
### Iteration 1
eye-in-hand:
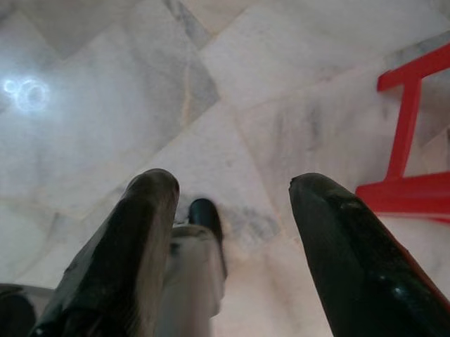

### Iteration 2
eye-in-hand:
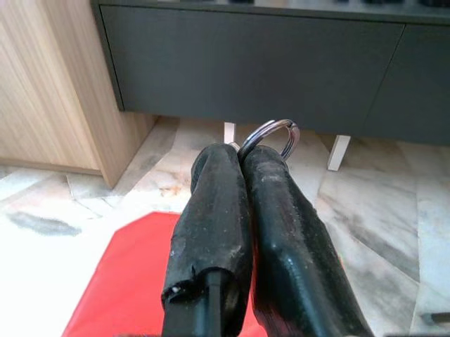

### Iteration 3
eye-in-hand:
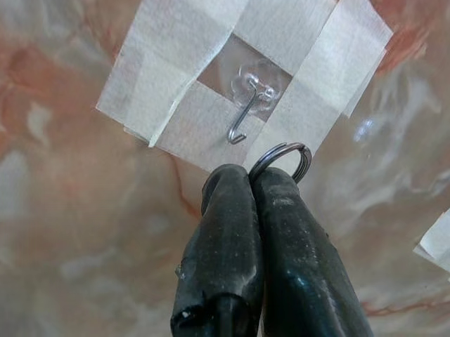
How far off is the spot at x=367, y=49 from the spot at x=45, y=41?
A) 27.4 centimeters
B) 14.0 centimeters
B
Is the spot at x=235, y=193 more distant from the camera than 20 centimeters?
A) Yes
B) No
B
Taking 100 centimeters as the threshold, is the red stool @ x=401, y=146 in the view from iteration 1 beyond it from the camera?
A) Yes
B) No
B
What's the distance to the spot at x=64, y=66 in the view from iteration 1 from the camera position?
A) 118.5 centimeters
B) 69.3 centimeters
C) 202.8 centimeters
B
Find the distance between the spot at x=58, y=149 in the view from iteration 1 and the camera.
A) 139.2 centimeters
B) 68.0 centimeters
B
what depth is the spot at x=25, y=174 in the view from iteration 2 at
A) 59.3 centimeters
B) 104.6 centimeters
B
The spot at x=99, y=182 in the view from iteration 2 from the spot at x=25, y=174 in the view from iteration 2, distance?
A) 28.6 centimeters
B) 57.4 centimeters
A
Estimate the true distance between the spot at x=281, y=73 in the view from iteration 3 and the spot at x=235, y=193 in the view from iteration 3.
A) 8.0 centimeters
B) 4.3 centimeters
A
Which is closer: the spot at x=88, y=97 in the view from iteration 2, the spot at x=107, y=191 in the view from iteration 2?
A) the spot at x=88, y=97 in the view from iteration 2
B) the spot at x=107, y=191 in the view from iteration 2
A
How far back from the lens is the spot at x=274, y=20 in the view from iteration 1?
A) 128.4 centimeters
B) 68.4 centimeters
B
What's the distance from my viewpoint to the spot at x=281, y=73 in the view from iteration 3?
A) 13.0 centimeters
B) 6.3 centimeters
A
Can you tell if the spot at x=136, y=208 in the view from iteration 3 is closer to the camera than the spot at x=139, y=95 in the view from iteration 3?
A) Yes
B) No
B
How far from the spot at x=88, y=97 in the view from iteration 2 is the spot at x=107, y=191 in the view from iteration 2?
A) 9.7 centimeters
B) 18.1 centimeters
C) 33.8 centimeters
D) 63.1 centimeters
C
